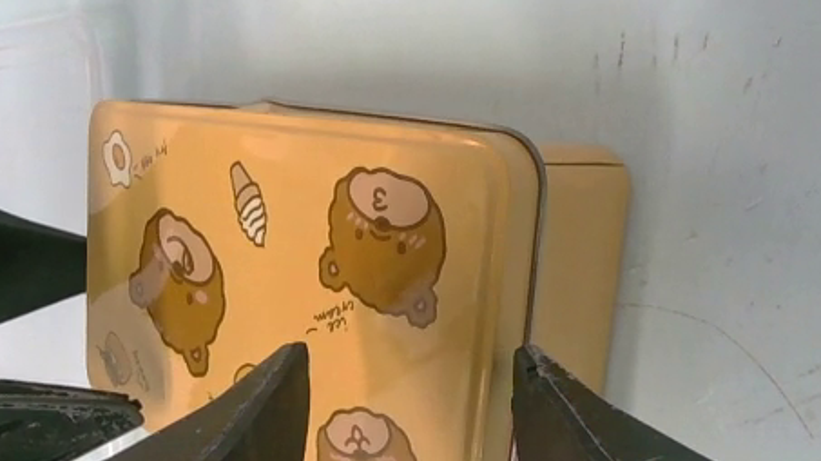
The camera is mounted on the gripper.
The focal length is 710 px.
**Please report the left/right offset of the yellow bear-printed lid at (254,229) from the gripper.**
left 4.5 centimeters

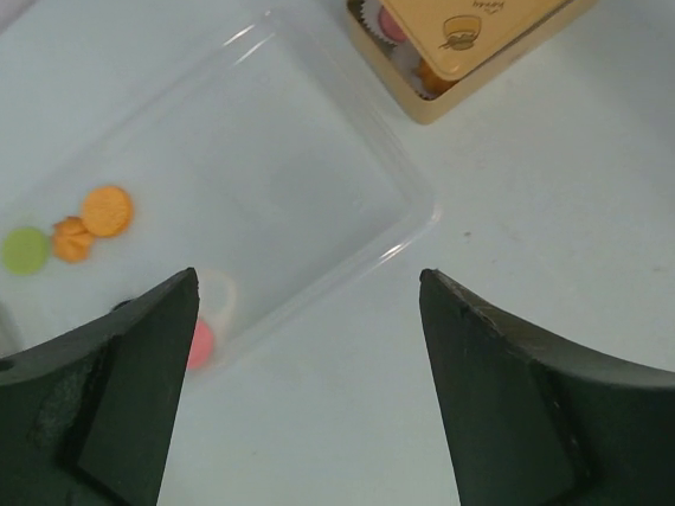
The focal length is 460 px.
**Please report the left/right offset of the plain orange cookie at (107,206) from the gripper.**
left 18.3 centimeters

